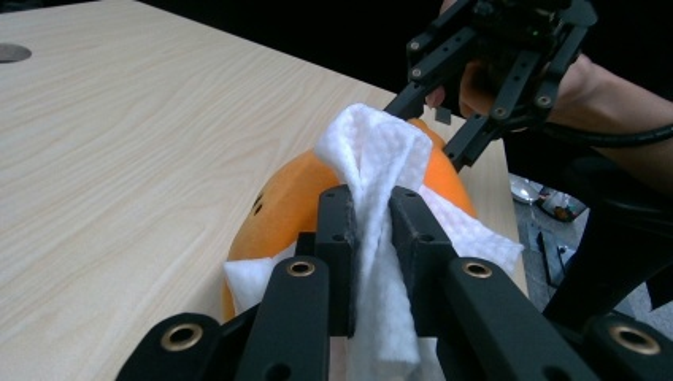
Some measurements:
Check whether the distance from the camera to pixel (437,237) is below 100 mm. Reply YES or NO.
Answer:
YES
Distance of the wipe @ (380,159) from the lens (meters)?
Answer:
0.104 m
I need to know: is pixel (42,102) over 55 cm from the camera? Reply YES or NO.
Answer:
NO
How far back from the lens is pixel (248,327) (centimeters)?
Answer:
6.4 cm
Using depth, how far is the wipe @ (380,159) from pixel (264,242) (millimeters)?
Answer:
47 mm
